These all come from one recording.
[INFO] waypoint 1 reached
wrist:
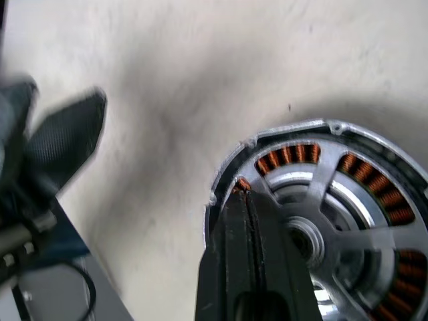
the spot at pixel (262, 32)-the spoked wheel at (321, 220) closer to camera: the spoked wheel at (321, 220)
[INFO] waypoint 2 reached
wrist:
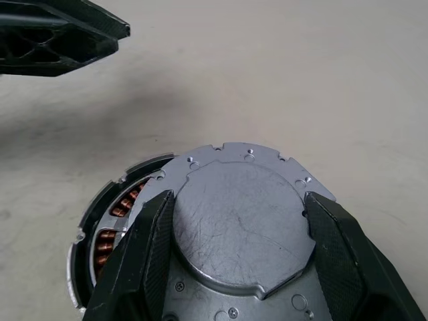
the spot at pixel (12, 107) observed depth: 208 millimetres
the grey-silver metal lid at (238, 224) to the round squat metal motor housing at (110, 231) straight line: 68 millimetres
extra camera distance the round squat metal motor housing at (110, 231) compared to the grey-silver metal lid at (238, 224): 33 millimetres
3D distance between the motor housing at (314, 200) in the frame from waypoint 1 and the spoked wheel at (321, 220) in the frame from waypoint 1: 7 millimetres
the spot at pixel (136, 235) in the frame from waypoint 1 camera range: 185 millimetres
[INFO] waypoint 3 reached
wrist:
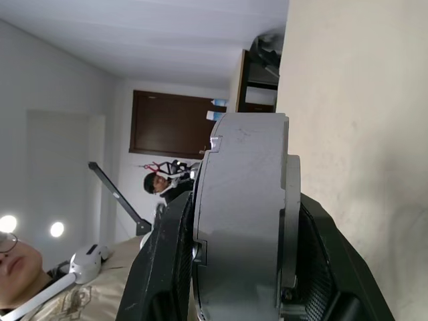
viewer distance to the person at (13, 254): 589 millimetres
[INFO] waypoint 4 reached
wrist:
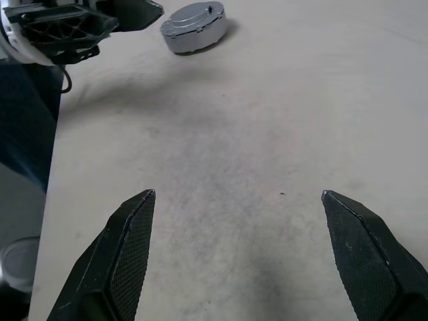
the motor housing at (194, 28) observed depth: 302 millimetres
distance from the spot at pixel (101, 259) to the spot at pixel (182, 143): 154 millimetres
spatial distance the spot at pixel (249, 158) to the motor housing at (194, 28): 197 millimetres
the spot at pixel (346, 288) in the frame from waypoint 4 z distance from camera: 81 millimetres
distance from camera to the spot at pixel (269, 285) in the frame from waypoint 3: 71 millimetres
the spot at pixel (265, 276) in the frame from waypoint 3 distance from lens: 71 millimetres
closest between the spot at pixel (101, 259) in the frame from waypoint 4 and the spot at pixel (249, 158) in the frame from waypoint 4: the spot at pixel (101, 259) in the frame from waypoint 4
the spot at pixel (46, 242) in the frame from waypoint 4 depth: 197 millimetres
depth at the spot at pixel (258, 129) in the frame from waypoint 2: 173 millimetres
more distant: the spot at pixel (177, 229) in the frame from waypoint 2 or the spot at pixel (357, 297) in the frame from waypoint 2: the spot at pixel (177, 229) in the frame from waypoint 2
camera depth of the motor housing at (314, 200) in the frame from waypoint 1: 88 millimetres
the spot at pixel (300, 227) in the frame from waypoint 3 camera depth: 79 millimetres
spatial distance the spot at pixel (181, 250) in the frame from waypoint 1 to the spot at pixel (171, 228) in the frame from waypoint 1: 15 millimetres
